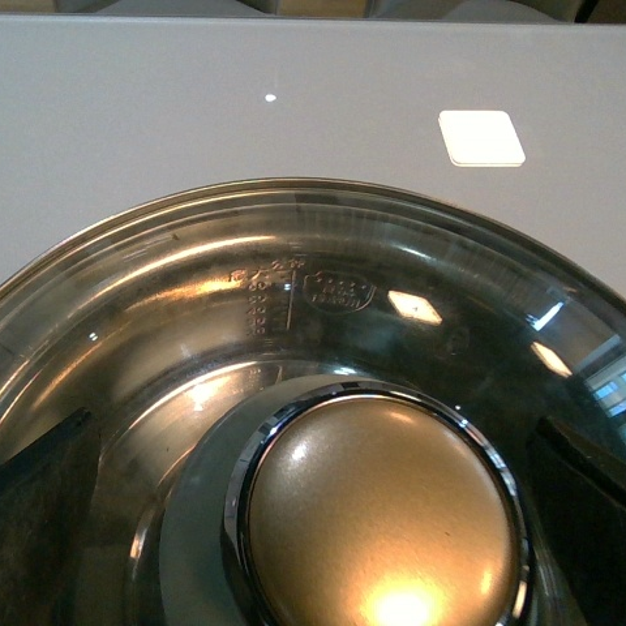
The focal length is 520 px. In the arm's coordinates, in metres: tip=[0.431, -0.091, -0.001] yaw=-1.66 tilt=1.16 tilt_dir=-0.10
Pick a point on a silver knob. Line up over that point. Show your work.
Silver knob: at (382, 515)
Going straight down, the gripper lands at: (309, 430)
Gap right in the picture: about 0.008 m
Gap up in the picture: about -0.021 m
Picture right, in the arm's axes = (cos(yaw), sin(yaw)) = (cos(-1.66), sin(-1.66)) = (-0.089, -0.996)
Picture up, in the arm's axes = (-sin(yaw), cos(yaw)) = (0.996, -0.089)
Move = gap right * picture right + gap up * picture up = 0.008 * (-0.089, -0.996) + (-0.021) * (0.996, -0.089) = (-0.022, -0.006) m
Target = tip + move = (0.431, -0.091) + (-0.022, -0.006) = (0.409, -0.097) m
Length of the move = sqrt((-0.022)^2 + (-0.006)^2) = 0.023 m
Lined up already (within 0.02 m)? 0.023 >= 0.02, so no
